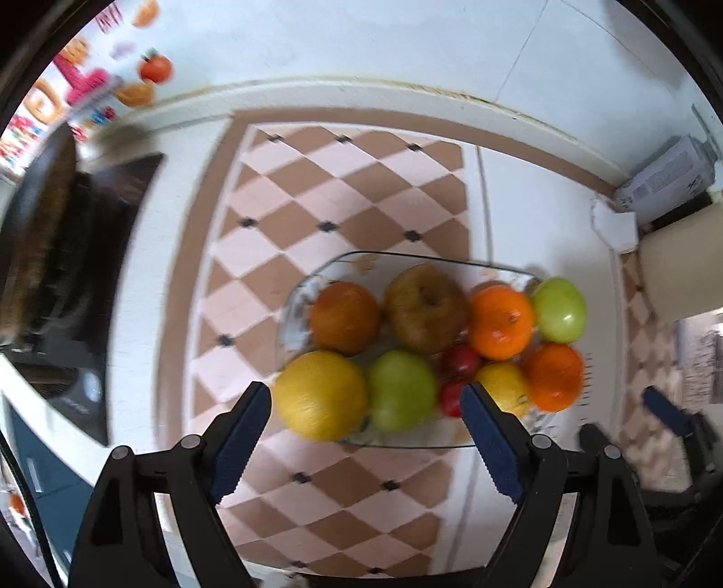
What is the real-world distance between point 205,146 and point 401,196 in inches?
10.50

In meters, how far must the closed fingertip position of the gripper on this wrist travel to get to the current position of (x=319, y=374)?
0.043

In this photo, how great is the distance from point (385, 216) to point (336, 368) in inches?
6.49

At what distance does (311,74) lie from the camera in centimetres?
24.4

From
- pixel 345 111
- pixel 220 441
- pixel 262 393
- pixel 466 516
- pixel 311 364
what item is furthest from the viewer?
pixel 345 111

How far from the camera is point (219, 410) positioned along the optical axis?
22.6cm

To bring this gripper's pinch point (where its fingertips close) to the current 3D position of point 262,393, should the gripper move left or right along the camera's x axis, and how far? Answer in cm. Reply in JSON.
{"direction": "left", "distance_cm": 4.2}

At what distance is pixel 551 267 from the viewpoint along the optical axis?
0.876 ft

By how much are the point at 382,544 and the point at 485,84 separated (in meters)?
0.530

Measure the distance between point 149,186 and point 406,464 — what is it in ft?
1.487

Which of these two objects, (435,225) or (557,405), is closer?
(557,405)

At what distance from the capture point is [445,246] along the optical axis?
26.3cm

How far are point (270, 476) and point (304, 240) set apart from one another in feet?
0.757

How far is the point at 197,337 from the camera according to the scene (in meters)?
0.237

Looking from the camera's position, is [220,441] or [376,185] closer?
[220,441]

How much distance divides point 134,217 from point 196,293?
0.167 metres

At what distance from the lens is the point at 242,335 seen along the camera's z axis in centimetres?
24.0

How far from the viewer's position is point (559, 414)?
0.782ft

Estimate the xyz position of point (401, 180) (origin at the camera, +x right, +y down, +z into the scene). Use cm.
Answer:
(4.0, -13.8, 27.4)

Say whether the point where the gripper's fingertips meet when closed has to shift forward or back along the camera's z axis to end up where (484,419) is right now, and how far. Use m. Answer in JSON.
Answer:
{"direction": "back", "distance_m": 0.040}

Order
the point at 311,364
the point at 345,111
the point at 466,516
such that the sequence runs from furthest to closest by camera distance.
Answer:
the point at 345,111, the point at 466,516, the point at 311,364

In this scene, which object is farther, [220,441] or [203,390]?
[203,390]

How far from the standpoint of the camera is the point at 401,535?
21.1cm

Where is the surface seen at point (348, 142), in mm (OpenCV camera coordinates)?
(-18, -193, 281)

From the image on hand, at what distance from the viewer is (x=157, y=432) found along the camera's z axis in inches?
8.51

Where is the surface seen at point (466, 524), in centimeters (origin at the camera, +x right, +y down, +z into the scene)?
(10.9, 23.1, 21.4)

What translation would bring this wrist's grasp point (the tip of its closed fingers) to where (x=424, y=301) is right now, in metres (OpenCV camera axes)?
(0.042, -0.039, 0.056)
